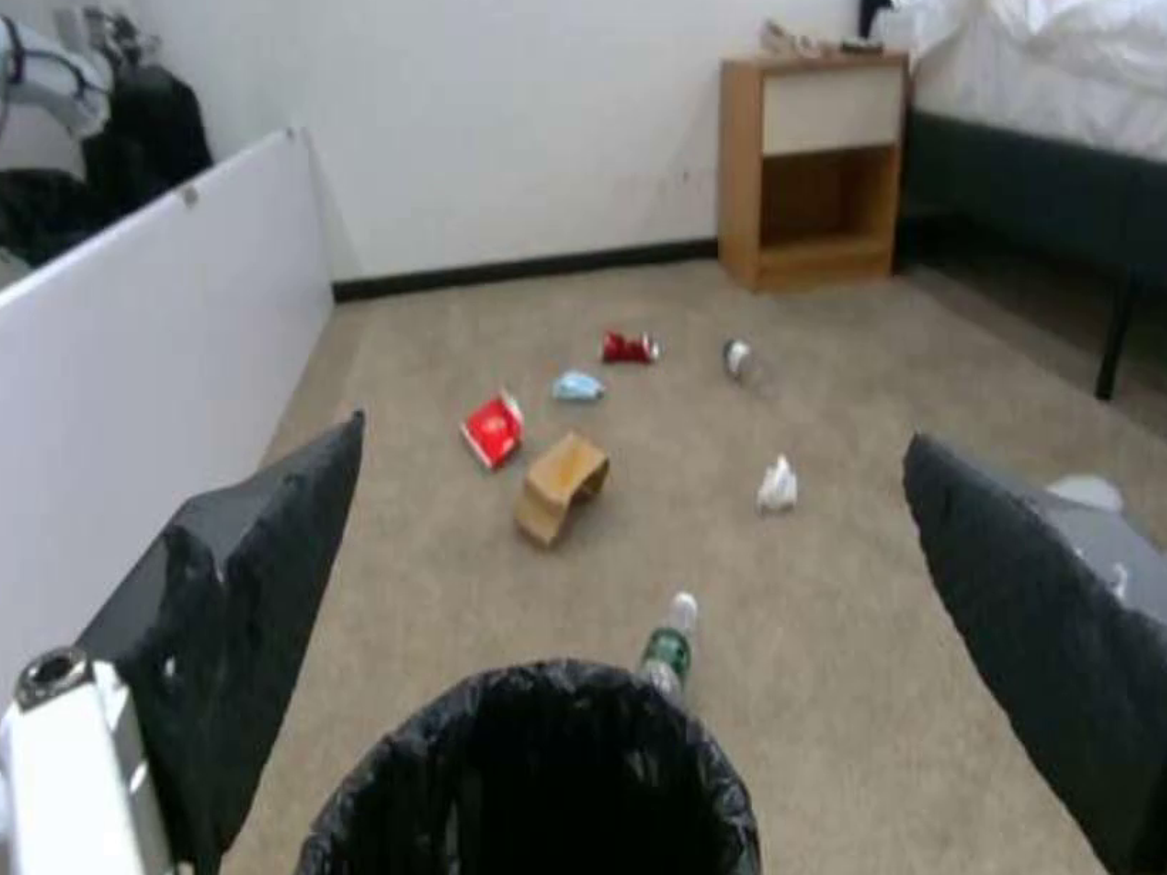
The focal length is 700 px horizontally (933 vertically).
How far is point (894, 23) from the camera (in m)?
1.862
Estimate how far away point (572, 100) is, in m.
1.985
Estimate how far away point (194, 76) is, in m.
1.832
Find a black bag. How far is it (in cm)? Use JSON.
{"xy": [550, 781], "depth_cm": 46.9}
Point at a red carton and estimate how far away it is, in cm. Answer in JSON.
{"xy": [493, 426], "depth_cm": 129.7}
